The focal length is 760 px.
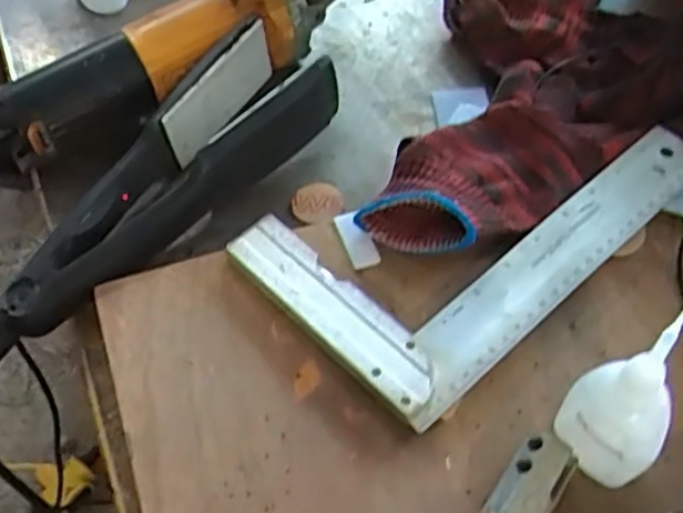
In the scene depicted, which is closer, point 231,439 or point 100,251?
point 231,439

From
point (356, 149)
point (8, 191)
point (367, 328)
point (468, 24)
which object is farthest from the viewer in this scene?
point (8, 191)

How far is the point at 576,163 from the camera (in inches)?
18.47

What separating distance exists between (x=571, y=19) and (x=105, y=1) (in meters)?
0.369

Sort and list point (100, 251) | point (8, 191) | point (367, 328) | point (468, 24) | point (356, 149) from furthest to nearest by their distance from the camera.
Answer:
1. point (8, 191)
2. point (468, 24)
3. point (356, 149)
4. point (100, 251)
5. point (367, 328)

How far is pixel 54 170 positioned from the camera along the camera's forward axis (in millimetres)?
489

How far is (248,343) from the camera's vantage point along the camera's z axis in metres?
0.407

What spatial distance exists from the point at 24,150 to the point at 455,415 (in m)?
0.322

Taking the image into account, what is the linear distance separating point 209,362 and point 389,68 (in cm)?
29.1

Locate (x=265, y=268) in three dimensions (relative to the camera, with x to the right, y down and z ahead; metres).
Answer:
(-0.042, 0.006, 0.423)

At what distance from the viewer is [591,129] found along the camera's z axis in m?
0.487

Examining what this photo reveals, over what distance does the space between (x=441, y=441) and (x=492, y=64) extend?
0.302 meters

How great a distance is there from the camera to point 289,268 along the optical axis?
0.425 metres

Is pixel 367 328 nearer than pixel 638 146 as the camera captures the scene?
Yes

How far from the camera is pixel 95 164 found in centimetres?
50.3

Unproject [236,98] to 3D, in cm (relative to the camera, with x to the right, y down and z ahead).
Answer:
(-7.1, -10.7, 51.2)

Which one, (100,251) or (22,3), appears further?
(22,3)

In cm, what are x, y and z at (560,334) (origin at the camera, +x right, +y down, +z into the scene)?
(11.7, 4.2, 41.2)

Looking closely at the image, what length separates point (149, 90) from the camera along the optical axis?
507 millimetres

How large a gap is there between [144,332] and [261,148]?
14.5cm

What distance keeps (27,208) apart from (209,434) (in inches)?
47.70

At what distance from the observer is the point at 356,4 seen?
62.9 centimetres

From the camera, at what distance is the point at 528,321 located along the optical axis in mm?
406
